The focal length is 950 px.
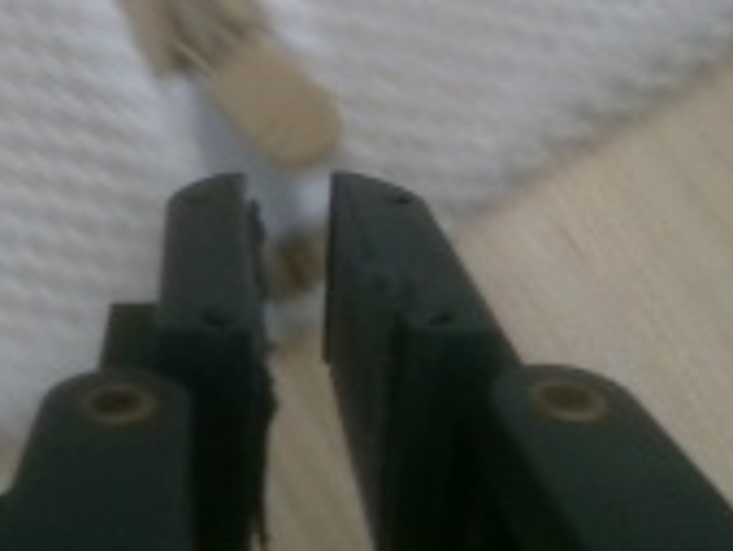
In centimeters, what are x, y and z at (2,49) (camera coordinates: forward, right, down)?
(10.7, -4.4, -2.7)

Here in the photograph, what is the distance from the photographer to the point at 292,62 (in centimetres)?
11.8

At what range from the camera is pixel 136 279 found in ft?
0.346

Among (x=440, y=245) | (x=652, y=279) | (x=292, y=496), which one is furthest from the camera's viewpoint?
(x=652, y=279)

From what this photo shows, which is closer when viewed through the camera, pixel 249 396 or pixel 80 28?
pixel 249 396

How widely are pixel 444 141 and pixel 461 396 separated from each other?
0.183 feet

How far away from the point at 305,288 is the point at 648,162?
61 mm

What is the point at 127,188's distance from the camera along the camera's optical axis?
0.106 m

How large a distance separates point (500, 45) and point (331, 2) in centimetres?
2.8

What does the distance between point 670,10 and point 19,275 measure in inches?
4.08

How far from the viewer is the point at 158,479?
0.203ft

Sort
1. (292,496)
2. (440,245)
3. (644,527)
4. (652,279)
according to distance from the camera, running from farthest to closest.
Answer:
(652,279)
(292,496)
(440,245)
(644,527)

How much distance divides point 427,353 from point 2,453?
0.059 metres

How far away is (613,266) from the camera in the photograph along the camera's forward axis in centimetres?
14.5

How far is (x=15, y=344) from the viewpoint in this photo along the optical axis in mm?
104

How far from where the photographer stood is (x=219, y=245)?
0.282ft

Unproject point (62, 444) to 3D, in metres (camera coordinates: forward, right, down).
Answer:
(0.064, -0.021, 0.012)

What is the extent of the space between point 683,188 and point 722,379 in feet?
0.091

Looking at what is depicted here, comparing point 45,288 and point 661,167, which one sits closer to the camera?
point 45,288

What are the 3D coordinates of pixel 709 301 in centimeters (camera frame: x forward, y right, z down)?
(14.6, 4.8, 0.3)

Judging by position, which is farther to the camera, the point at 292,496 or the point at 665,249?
the point at 665,249

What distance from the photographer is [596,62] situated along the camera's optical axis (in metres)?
0.146

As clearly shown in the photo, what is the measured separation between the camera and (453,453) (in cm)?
7.9
